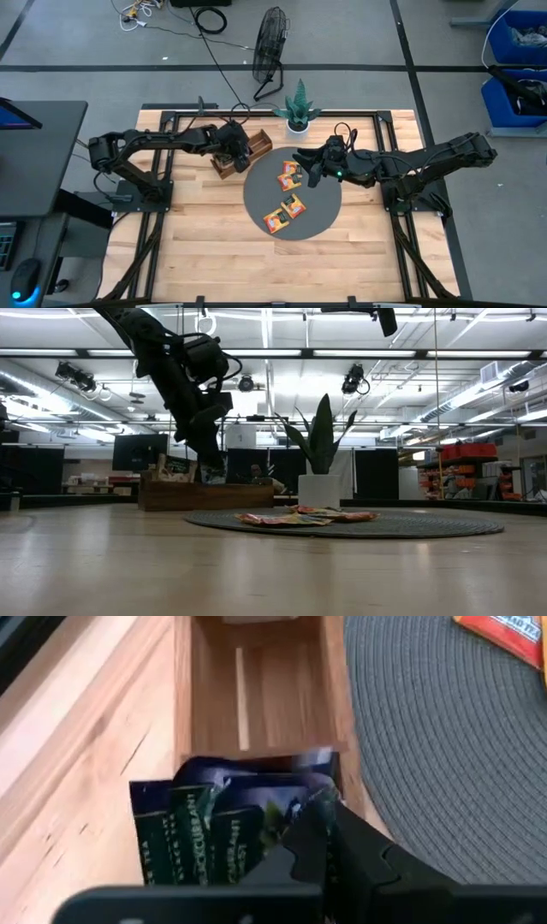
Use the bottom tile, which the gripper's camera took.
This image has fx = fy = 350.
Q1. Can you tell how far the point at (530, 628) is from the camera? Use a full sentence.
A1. The scene depth at the point at (530, 628) is 7.6 inches.

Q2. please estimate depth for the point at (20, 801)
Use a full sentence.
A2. In camera coordinates, the point at (20, 801) has a depth of 8.1 inches.

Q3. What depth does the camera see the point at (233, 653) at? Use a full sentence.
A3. From the lens, the point at (233, 653) is about 7.5 inches away.

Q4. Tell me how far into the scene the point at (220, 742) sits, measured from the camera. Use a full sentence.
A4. The image puts the point at (220, 742) at a depth of 6.9 inches.

